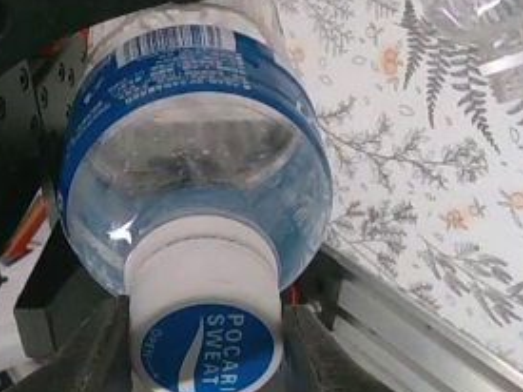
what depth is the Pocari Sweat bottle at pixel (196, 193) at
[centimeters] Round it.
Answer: About 15 centimeters
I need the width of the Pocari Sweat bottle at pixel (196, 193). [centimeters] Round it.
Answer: About 6 centimeters
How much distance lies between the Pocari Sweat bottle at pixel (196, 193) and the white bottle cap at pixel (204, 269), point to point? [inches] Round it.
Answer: About 1 inch
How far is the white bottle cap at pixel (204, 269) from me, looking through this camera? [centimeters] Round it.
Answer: About 13 centimeters
